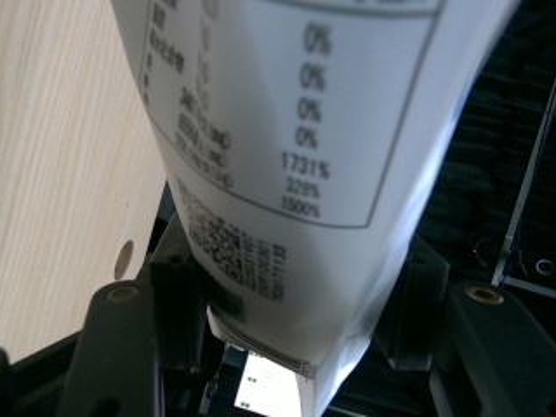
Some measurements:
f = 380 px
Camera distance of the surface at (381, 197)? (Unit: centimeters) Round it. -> 5
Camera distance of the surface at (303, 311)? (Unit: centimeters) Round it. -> 7
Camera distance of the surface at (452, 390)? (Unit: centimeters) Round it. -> 7
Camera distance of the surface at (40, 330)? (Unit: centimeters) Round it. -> 27
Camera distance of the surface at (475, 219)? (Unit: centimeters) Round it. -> 228
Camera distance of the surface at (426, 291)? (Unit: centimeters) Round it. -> 8
